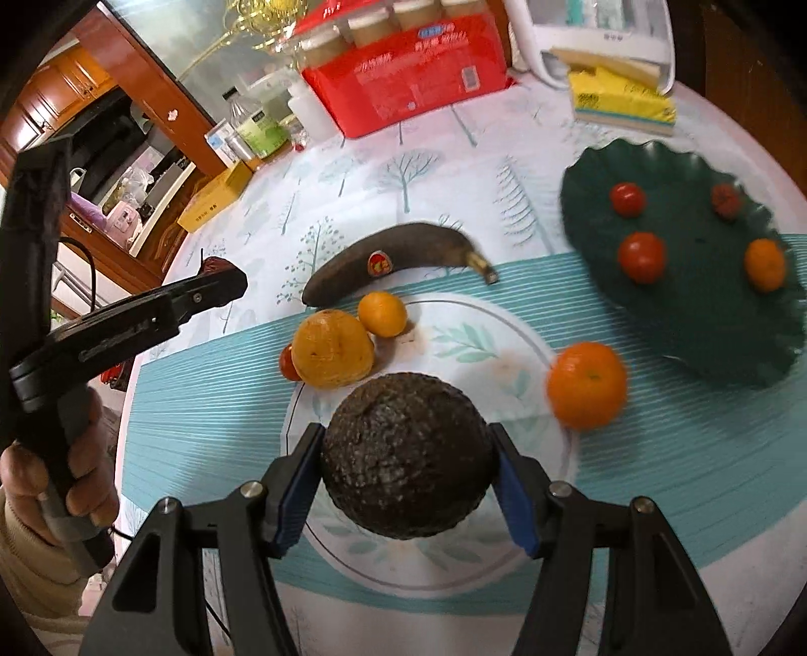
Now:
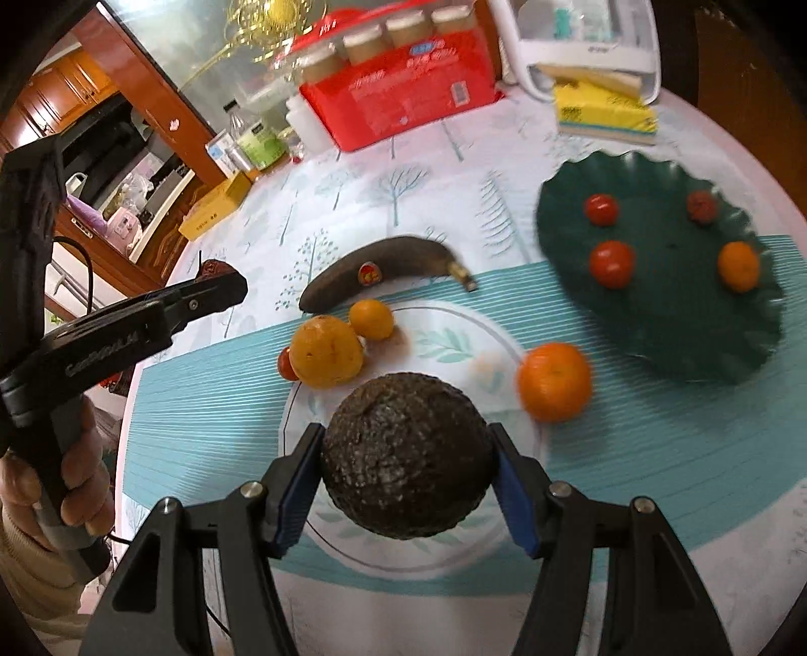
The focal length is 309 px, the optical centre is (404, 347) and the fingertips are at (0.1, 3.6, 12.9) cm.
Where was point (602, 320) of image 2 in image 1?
[633, 317]
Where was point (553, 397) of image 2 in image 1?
[588, 403]
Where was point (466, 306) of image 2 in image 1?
[487, 300]
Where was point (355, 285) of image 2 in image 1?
[364, 275]
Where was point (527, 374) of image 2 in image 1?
[559, 377]
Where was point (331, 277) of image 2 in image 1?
[336, 267]
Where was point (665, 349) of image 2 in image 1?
[696, 350]
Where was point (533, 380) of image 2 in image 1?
[566, 383]
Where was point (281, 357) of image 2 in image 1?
[283, 355]
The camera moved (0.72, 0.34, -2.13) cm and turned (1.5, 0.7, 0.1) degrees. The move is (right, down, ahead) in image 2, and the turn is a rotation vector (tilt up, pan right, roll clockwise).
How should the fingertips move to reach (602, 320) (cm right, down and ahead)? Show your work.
In image 1: (633, 317)
Lens distortion: too large to triangulate
Depth ≈ 15.7 cm
Right of the camera ≈ 11.9 cm
Down from the camera ≈ -1.6 cm
From the fingertips = (right, down, depth) − fingertips = (11.9, -1.6, 15.7) − (0.1, 3.6, 12.9) = (11.8, -5.2, 2.8) cm
Is that point where the fingertips would close? no
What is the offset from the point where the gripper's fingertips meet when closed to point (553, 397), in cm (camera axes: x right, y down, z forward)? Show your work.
In image 1: (588, 403)
Lens distortion: too large to triangulate
Depth ≈ 14.5 cm
Right of the camera ≈ 7.7 cm
Down from the camera ≈ 2.6 cm
From the fingertips = (right, down, depth) − fingertips = (7.7, 2.6, 14.5) − (0.1, 3.6, 12.9) = (7.6, -1.0, 1.6) cm
Is that point where the fingertips would close? no
